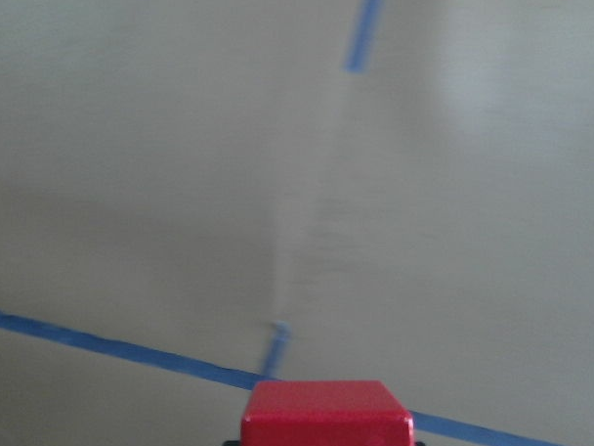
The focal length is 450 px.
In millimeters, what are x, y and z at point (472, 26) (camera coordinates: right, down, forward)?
(124, -138, 321)

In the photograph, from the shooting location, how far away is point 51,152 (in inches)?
11.99

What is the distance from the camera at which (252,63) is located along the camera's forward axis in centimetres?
31.2

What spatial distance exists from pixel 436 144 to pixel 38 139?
0.269 meters

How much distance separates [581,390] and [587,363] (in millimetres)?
18

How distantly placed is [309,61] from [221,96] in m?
0.065

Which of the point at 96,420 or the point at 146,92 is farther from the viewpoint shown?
the point at 146,92

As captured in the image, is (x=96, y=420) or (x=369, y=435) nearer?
(x=369, y=435)

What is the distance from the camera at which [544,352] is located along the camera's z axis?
291 millimetres

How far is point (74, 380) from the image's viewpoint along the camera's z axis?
28.1 centimetres

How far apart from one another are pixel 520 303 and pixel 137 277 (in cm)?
24.8

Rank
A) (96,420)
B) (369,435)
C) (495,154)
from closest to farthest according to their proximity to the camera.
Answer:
(369,435) < (96,420) < (495,154)

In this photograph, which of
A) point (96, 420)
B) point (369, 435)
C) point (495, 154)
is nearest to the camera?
point (369, 435)

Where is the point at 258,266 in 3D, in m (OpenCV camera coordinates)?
(-0.025, 0.028, 0.295)

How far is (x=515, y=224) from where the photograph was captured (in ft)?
0.989

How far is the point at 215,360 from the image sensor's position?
28.6cm

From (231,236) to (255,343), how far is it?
70 millimetres

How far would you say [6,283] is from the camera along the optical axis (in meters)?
0.290

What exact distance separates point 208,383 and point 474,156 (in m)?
0.229

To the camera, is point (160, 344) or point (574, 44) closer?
point (160, 344)

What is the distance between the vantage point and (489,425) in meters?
0.283

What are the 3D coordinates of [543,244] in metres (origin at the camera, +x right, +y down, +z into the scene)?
(0.162, 0.014, 0.300)

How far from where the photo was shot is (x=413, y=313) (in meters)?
0.292
